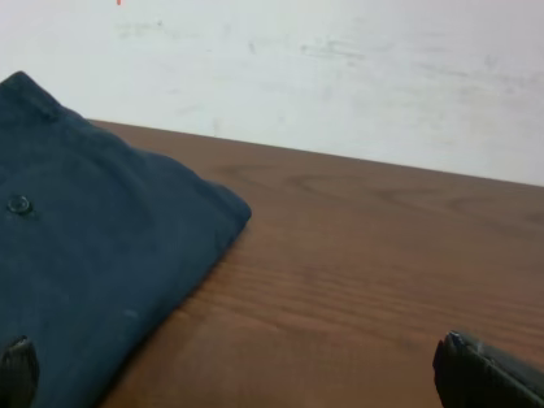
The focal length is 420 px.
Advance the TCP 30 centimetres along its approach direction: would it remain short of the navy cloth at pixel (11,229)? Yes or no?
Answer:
No.
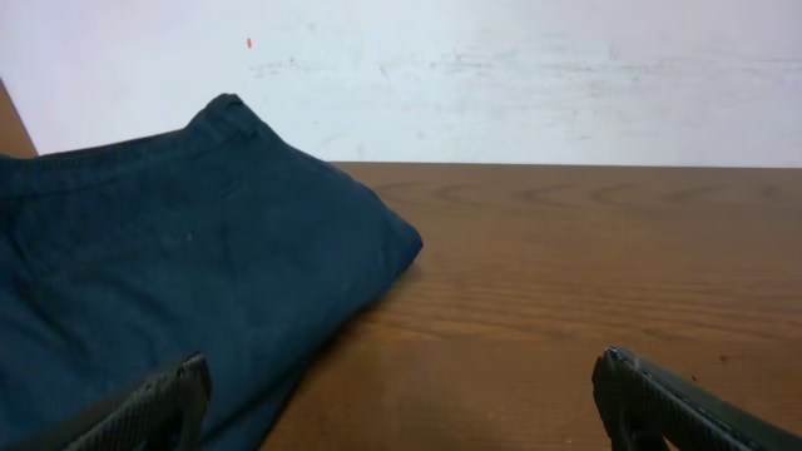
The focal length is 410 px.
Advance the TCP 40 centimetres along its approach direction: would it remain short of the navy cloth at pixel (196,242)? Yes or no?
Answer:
No.
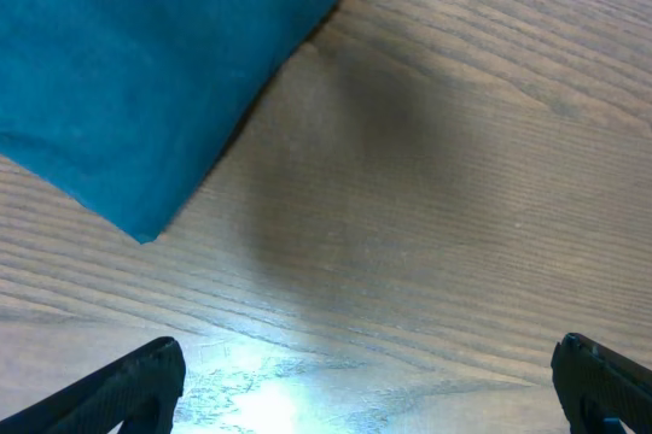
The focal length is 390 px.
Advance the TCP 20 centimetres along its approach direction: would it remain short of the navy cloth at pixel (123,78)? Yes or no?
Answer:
No.
